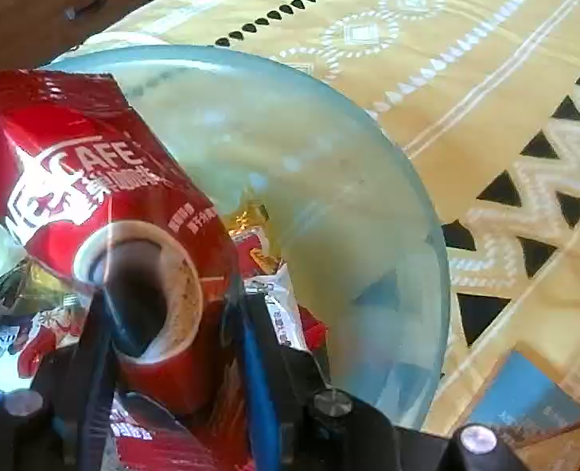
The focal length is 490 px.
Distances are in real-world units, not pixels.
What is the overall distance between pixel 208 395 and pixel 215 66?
0.819 feet

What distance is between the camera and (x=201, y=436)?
116 mm

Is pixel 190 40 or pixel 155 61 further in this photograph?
pixel 190 40

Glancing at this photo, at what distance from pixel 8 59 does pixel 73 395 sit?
113.6cm

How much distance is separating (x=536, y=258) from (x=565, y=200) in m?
0.072

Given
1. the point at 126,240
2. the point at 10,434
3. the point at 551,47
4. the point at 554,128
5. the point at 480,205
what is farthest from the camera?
the point at 551,47

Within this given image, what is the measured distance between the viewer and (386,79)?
452 millimetres

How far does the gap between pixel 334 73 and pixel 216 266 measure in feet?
1.269

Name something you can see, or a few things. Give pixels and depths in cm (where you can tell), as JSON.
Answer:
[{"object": "red Nescafe coffee pack", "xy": [99, 197], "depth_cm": 10.5}, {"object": "big clear glass bowl", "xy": [385, 262]}]

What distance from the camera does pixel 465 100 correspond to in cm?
43.5

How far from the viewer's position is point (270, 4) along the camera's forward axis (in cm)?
53.2

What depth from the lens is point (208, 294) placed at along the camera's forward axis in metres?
0.113

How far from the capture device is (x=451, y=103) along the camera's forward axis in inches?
17.01

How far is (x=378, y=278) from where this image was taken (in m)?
0.333

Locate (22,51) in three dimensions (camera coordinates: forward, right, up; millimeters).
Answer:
(958, -610, 433)

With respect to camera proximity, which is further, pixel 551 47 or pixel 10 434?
pixel 551 47

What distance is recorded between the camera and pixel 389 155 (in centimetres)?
25.4

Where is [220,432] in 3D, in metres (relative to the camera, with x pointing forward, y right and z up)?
(0.117, -0.015, -0.050)
